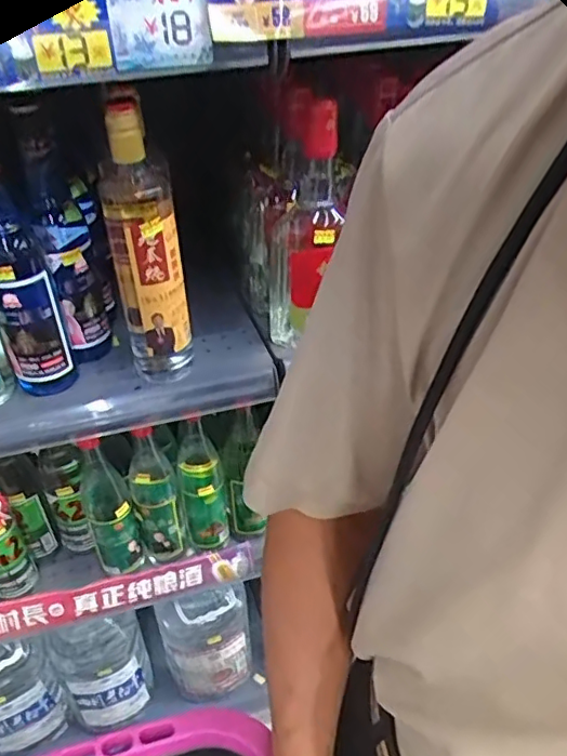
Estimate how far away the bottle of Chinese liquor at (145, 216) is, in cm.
61.3
